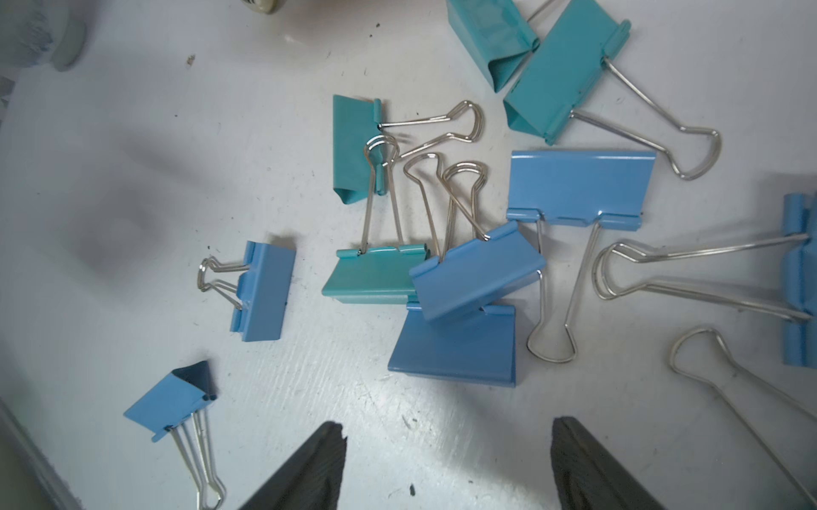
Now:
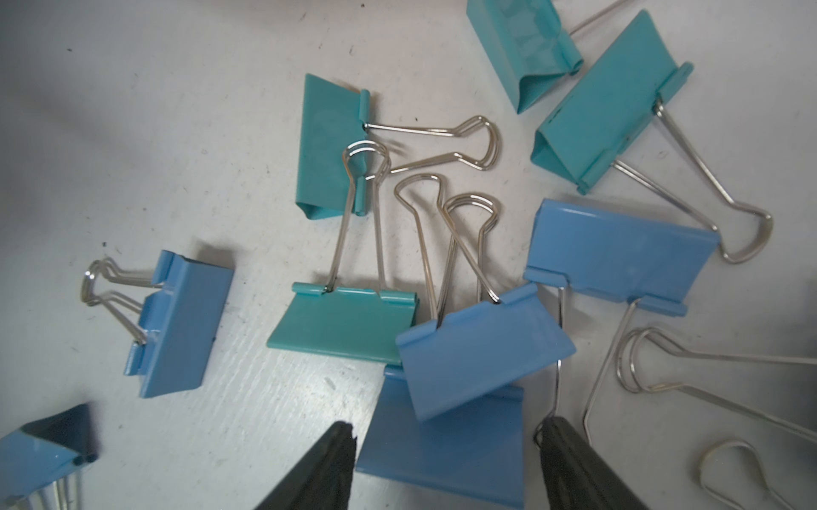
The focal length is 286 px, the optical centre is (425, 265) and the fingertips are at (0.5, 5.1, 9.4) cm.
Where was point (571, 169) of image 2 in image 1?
[536, 126]
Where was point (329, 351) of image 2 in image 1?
[366, 290]
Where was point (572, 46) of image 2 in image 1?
[529, 29]
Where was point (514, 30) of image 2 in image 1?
[482, 27]
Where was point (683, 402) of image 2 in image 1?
[651, 300]
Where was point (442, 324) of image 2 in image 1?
[443, 259]
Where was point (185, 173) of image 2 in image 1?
[257, 186]
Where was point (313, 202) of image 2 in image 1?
[346, 187]
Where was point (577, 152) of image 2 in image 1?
[539, 112]
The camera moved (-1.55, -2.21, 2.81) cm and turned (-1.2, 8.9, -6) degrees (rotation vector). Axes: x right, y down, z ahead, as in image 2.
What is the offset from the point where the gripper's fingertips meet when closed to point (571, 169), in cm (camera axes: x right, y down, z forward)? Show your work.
Match in image 1: (536, 126)
Lens distortion: small
With the camera's turn undone = (536, 126) rotated by (1.2, -8.9, 6) degrees = (502, 135)
Disparity in x = 502 - 571 = -69 px
Pixels from centre = 502 - 425 = 77 px
Depth = (focal length * move right - pixels from centre * move ahead) / disparity = (286 * (-1.55) - 77 * 2.81) / (-69) = (-443.3 - 216.37) / (-69) = -659.67 / (-69) = 9.6 cm
Right of the camera: about 4.9 cm
Down from the camera: about -3.0 cm
From the fingertips = (right, down, depth) - fingertips = (4.9, -3.0, 9.6) - (0.5, 5.1, 9.4) = (4.4, -8.1, 0.2) cm
Would the fingertips close on that exact spot? no
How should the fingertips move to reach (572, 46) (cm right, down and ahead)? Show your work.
Match in image 1: (529, 29)
Lens distortion: small
With the camera's turn undone = (529, 29) rotated by (1.2, -8.9, 6) degrees = (506, 40)
Disparity in x = 506 - 572 = -66 px
Pixels from centre = 506 - 425 = 81 px
Depth = (focal length * move right - pixels from centre * move ahead) / disparity = (286 * (-1.55) - 81 * 2.81) / (-66) = (-443.3 - 227.61) / (-66) = -670.91 / (-66) = 10.2 cm
Right of the camera: about 5.2 cm
Down from the camera: about -7.3 cm
From the fingertips = (right, down, depth) - fingertips = (5.2, -7.3, 10.2) - (0.5, 5.1, 9.4) = (4.7, -12.4, 0.8) cm
Would the fingertips close on that exact spot? no
